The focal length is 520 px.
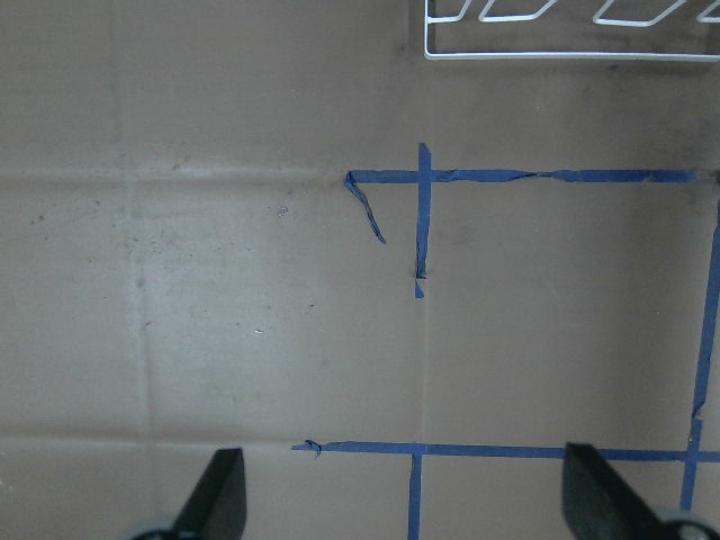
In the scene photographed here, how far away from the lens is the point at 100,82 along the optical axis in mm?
431

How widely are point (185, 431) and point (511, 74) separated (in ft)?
1.373

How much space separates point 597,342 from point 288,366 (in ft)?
0.879

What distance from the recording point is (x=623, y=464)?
463mm

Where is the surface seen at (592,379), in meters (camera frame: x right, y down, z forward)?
(0.198, 0.095, 0.451)

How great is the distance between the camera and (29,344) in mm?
475

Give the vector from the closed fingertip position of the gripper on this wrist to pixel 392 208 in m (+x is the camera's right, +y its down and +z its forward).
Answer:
(0.013, -0.109, 0.275)

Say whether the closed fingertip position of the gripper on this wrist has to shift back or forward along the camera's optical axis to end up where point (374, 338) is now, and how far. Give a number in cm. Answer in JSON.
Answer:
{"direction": "forward", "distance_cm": 29.6}

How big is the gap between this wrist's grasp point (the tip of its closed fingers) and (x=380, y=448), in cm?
33.0

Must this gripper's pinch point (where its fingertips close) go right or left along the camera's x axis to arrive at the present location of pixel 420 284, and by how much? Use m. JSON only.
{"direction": "right", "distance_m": 0.037}

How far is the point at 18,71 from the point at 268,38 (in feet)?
0.698

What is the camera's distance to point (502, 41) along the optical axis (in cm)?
40.7

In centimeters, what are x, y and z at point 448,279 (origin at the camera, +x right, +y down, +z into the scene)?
(7.3, 0.8, 44.3)

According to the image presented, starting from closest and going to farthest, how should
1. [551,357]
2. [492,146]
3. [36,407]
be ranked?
[492,146] < [551,357] < [36,407]

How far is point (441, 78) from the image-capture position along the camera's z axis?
0.415 metres

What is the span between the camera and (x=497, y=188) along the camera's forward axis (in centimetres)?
42.8

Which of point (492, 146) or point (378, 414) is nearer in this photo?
point (492, 146)

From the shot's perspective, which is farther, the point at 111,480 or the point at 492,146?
the point at 111,480

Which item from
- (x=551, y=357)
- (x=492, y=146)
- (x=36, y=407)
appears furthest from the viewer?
(x=36, y=407)

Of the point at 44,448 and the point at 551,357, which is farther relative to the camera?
the point at 44,448

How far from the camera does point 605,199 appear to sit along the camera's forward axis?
424 mm

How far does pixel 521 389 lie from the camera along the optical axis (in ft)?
1.498

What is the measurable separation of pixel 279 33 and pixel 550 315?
1.055 ft

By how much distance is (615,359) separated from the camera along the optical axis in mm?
447

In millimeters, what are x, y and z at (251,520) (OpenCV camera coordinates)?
(-105, 237, 494)

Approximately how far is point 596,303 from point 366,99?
25.5 centimetres

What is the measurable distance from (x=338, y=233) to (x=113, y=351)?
0.232m
